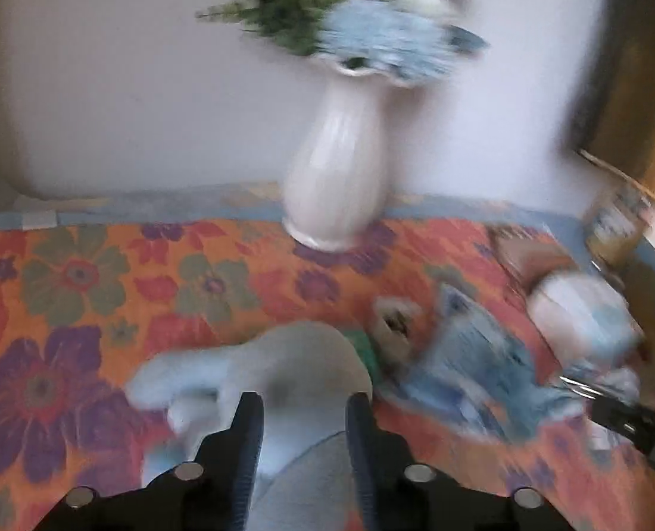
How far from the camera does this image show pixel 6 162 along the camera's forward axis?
10.39 inches

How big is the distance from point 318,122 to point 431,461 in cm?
26.2

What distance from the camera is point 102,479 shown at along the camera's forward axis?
142 mm

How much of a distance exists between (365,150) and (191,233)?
16.4 centimetres

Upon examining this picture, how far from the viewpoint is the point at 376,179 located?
0.303 meters

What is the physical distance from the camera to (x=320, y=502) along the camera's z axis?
112 millimetres

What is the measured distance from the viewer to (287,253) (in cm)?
32.1

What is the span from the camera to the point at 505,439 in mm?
224

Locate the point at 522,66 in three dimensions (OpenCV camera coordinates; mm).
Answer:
(271, -282, 400)

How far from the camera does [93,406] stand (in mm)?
172

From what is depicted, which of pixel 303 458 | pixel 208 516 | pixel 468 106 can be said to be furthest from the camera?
pixel 468 106

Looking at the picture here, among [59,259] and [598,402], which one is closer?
[598,402]

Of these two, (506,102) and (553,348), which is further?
(506,102)

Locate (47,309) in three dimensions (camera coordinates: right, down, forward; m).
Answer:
(-0.204, 0.026, 0.210)

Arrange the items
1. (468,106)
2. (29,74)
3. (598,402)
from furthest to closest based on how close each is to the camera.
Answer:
(468,106), (29,74), (598,402)

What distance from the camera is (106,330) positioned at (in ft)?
0.704

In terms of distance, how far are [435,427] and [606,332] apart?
19.5cm

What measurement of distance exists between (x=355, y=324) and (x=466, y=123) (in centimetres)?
33.8

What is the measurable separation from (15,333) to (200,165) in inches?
9.87

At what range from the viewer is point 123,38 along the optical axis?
9.83 inches

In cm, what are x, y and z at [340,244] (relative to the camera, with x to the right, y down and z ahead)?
(1.2, -2.0, 33.8)

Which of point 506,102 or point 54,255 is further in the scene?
point 506,102

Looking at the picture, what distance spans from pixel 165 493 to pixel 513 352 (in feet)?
0.802
